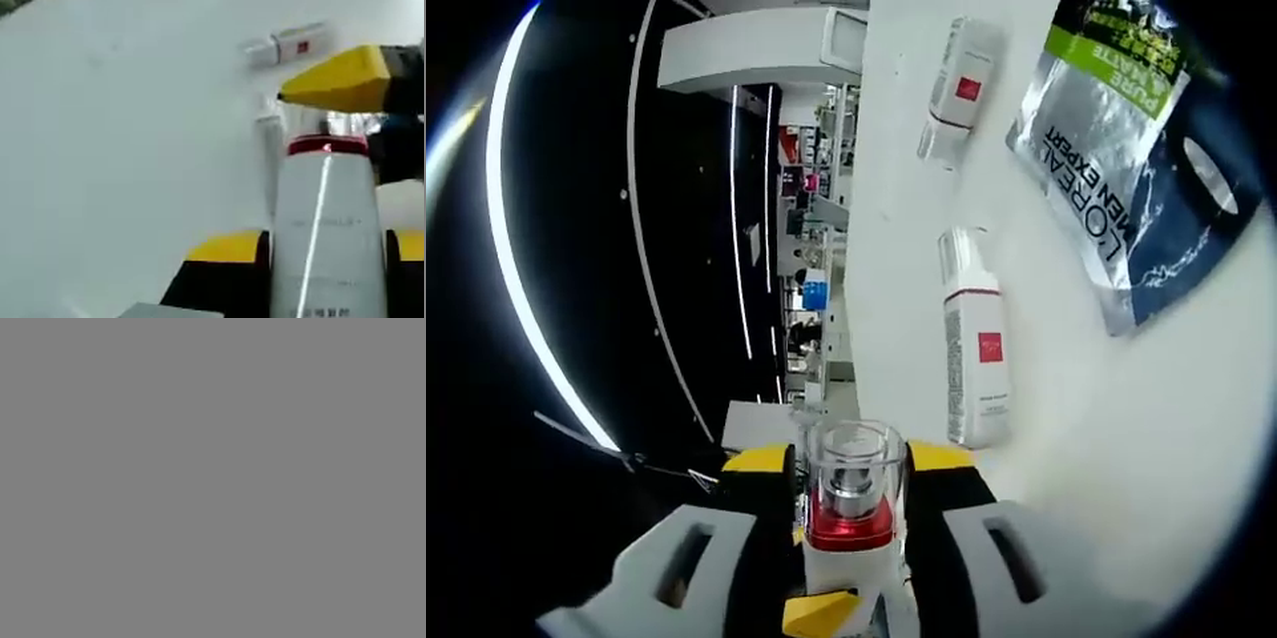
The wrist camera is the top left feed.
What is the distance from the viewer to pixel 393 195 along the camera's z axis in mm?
217

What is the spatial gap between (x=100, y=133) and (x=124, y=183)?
78 millimetres

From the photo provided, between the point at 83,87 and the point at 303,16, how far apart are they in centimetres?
32.4

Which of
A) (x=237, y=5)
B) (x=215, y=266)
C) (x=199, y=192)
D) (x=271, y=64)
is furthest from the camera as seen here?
(x=237, y=5)

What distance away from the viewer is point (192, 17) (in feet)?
1.553

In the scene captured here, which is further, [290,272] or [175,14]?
[175,14]

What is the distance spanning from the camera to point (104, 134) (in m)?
0.329

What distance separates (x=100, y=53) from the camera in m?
0.452

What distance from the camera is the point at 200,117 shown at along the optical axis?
1.041 ft

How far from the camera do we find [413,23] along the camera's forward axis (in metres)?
0.366

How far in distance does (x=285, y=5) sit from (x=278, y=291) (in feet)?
1.517

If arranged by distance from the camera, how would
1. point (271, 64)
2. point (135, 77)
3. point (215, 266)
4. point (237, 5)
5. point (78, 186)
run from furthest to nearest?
point (237, 5) > point (135, 77) > point (271, 64) > point (78, 186) > point (215, 266)

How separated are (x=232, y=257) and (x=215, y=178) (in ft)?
0.567

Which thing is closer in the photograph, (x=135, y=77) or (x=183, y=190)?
(x=183, y=190)

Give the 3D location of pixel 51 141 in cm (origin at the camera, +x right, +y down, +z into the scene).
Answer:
(-18.3, -1.0, 34.0)

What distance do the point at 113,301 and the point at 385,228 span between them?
0.651 ft

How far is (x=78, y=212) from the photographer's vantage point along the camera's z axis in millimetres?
270

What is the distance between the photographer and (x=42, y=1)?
0.757 meters

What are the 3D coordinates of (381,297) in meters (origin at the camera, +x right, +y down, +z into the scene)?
(0.045, 0.043, 0.080)

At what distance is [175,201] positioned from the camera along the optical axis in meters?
0.259

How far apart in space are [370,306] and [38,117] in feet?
1.334

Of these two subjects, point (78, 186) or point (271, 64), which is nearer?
point (78, 186)

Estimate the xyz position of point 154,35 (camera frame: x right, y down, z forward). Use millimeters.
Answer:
(-92, -173, 456)
